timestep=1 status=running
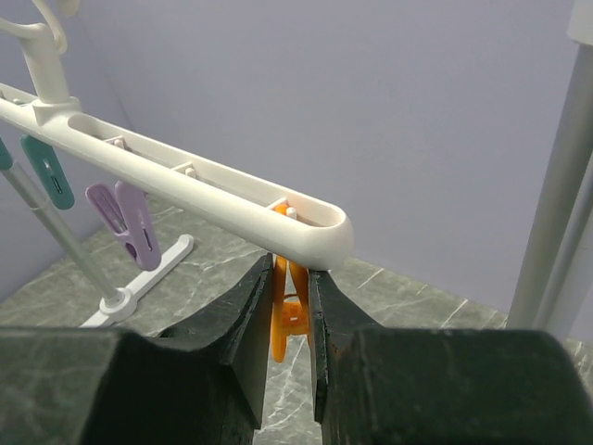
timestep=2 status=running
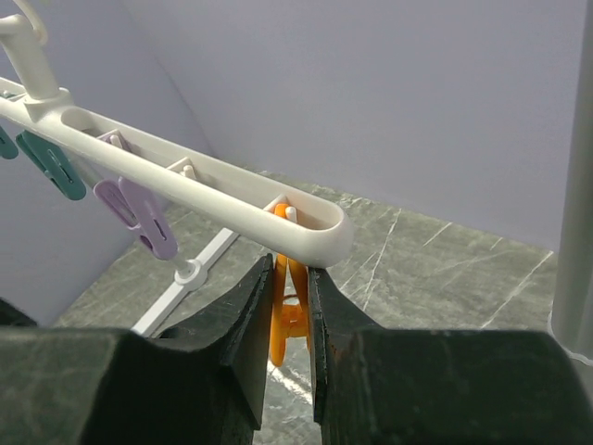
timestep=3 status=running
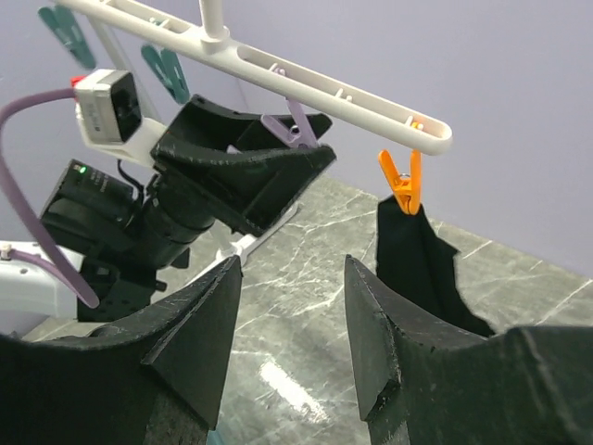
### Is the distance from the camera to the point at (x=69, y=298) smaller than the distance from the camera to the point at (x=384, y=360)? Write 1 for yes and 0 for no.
0

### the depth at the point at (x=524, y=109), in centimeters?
47 cm

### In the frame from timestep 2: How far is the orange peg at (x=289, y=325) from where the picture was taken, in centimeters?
14 cm

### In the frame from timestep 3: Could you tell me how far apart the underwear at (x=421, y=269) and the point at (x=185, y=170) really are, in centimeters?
20 cm

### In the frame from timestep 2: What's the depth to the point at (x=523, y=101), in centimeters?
41 cm

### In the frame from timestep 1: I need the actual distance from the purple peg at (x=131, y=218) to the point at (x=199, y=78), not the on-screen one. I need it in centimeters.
52 cm

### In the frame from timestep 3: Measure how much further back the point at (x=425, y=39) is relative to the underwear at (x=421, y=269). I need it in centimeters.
22 cm

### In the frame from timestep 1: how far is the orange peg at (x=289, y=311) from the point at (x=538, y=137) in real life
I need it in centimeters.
39 cm

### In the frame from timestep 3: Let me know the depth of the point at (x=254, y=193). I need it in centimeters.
26 cm

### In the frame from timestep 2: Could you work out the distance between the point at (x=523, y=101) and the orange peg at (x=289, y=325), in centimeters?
41 cm

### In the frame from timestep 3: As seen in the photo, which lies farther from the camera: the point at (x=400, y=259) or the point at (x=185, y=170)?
the point at (x=400, y=259)

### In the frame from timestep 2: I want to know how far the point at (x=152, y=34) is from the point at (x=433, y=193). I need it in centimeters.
65 cm

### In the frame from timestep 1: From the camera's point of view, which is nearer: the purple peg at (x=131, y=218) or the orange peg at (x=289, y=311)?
the orange peg

